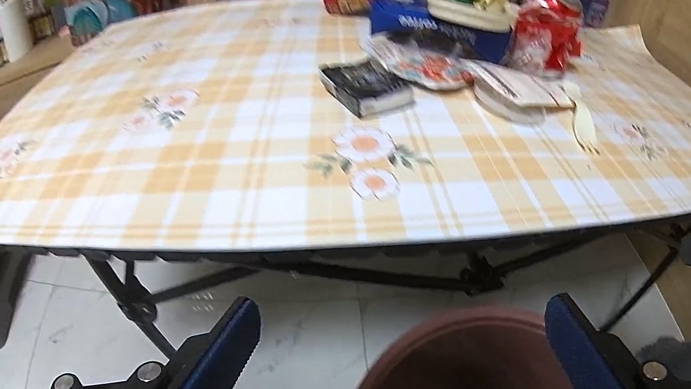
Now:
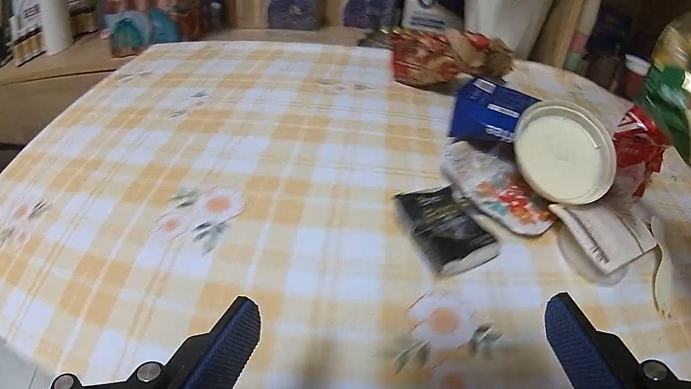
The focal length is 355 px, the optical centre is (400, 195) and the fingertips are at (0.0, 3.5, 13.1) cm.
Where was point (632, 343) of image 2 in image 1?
[556, 166]
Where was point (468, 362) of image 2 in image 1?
[387, 169]
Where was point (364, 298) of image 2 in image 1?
[295, 135]
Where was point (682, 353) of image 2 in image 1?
[617, 180]
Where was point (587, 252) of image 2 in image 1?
[494, 90]
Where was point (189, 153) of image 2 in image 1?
[150, 78]
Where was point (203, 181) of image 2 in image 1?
[163, 91]
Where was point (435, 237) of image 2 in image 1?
[356, 90]
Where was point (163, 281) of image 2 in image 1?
[130, 154]
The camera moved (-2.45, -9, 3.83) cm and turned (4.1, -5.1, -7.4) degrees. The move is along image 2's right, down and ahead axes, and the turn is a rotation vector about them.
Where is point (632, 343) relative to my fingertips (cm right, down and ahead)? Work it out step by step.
Same point in image 1: (556, 166)
Lens distortion: too large to triangulate
Estimated depth ≈ 18.9 cm
Right of the camera ≈ 15.9 cm
Down from the camera ≈ 10.1 cm
From the fingertips = (right, down, depth) - fingertips = (15.9, 10.1, 18.9) - (0.0, 3.5, 13.1) = (15.9, 6.6, 5.8) cm
Would closing now pinch that exact spot? no
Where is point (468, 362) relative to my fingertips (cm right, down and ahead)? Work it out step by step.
Same point in image 1: (387, 169)
Lens distortion: too large to triangulate
Estimated depth ≈ 17.4 cm
Right of the camera ≈ 3.7 cm
Down from the camera ≈ 9.0 cm
From the fingertips = (right, down, depth) - fingertips = (3.7, 9.0, 17.4) - (0.0, 3.5, 13.1) = (3.7, 5.5, 4.3) cm
Would closing now pinch that exact spot? no
